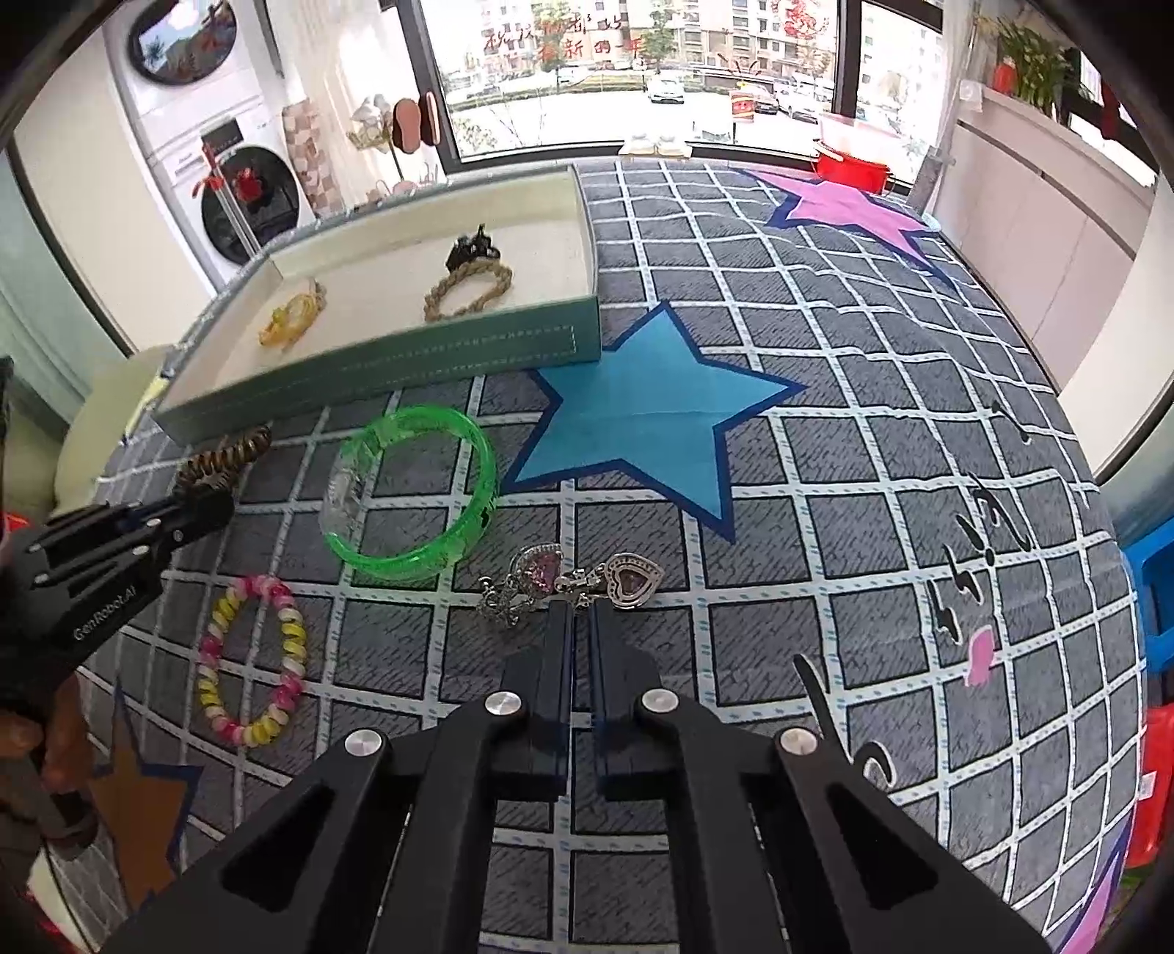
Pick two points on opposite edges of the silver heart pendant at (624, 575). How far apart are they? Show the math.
True size ≈ 1.9 cm
Edge pixels: (606, 561), (650, 596)
Apparent size = sqrt((650 - 606)^2 + (596 - 561)^2) = 56 px
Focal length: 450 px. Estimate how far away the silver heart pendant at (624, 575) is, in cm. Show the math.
Depth = focal length * true size / apparent size = 450 * 1.9 / 56 = 15.3 cm
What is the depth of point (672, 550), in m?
0.149
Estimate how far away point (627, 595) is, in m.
0.142
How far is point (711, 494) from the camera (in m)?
0.158
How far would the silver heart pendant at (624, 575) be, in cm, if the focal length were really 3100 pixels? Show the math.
Depth = focal length * true size / apparent size = 3100 * 1.9 / 56 = 105.2 cm
